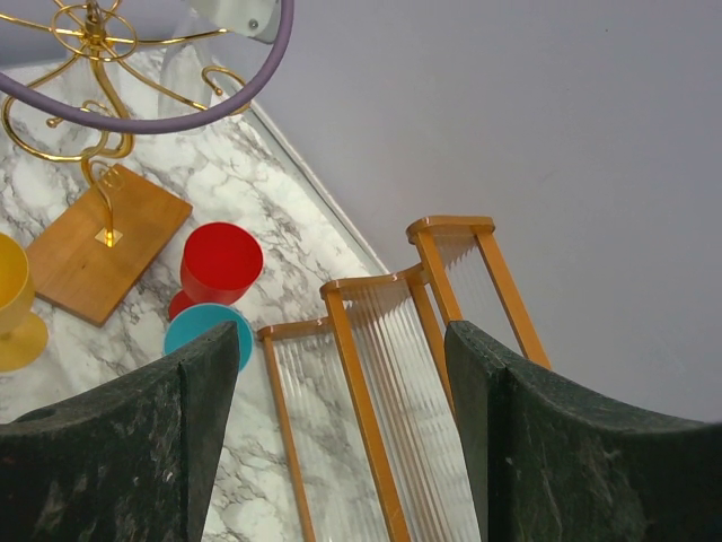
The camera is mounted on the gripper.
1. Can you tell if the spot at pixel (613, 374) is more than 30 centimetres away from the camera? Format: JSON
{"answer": true}
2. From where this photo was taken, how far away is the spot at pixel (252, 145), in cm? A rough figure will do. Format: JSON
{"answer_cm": 78}
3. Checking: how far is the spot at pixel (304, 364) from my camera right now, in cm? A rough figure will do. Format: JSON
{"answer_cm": 63}
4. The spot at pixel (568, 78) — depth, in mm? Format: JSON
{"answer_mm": 477}
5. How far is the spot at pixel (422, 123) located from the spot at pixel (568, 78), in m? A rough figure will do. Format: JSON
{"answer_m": 0.20}
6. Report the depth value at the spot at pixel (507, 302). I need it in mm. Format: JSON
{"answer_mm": 447}
